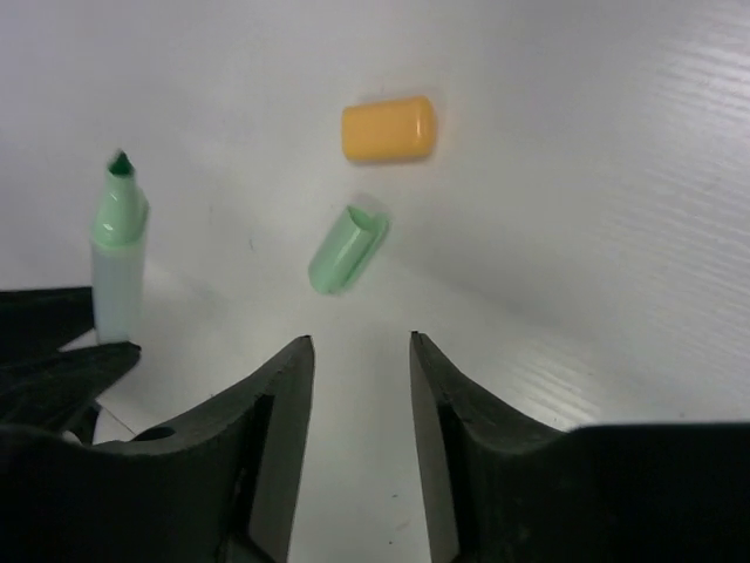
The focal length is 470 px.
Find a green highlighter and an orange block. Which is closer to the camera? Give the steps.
Green highlighter: at (355, 237), depth ≈ 22.6 cm
Orange block: at (394, 129), depth ≈ 18.9 cm
Depths: 18.9 < 22.6
Closer: orange block
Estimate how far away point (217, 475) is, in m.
0.061
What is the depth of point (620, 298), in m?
0.174
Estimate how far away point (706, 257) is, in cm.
15.9
